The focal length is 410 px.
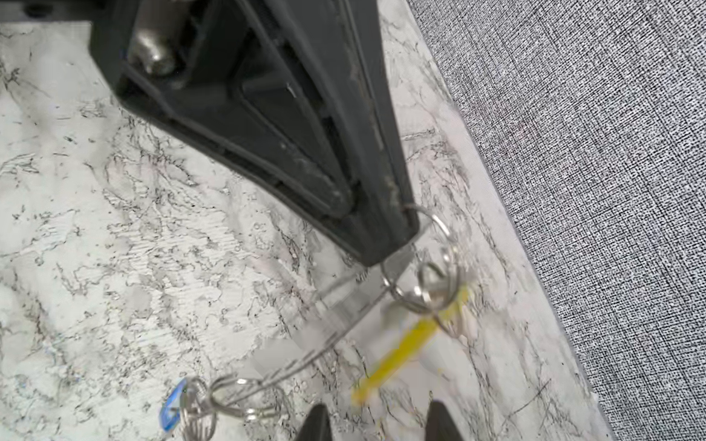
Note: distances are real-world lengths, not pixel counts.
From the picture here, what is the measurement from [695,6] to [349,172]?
611 millimetres

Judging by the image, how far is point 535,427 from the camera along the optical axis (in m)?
0.504

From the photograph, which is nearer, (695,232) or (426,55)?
(695,232)

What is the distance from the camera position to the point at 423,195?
57.2 cm

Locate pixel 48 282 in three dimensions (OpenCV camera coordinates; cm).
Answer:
(-22.7, 4.2, 32.5)

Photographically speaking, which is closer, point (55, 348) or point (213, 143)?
point (213, 143)

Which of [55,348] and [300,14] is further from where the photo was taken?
[55,348]

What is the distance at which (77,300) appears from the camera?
1.079ft

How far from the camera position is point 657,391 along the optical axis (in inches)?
21.78

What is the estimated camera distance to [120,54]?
0.097 m

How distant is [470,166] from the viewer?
0.662 meters

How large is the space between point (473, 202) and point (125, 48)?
1.905 feet

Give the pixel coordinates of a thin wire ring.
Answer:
(442, 224)

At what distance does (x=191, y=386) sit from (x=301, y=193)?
30.1 cm

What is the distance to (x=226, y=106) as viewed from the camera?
10.4cm

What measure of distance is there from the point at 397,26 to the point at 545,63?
0.889ft

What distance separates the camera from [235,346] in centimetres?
37.2

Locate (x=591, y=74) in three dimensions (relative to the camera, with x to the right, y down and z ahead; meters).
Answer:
(0.353, -0.203, 0.566)

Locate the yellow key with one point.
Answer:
[406,348]
